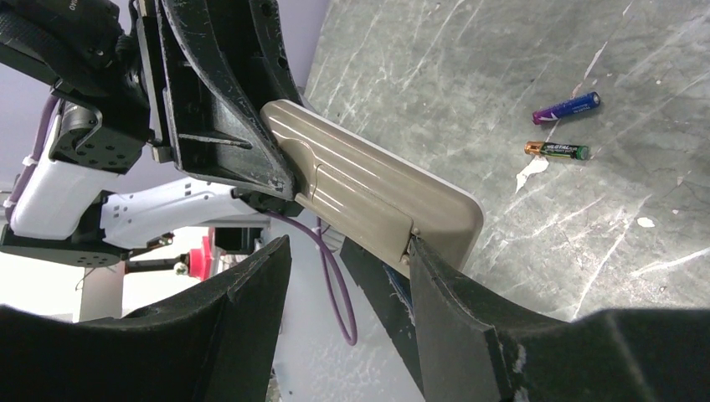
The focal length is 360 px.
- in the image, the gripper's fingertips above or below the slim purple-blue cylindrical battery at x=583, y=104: below
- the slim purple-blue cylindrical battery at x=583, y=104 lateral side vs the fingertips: right
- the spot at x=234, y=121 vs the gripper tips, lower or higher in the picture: higher
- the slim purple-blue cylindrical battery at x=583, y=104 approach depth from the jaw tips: 0.119m
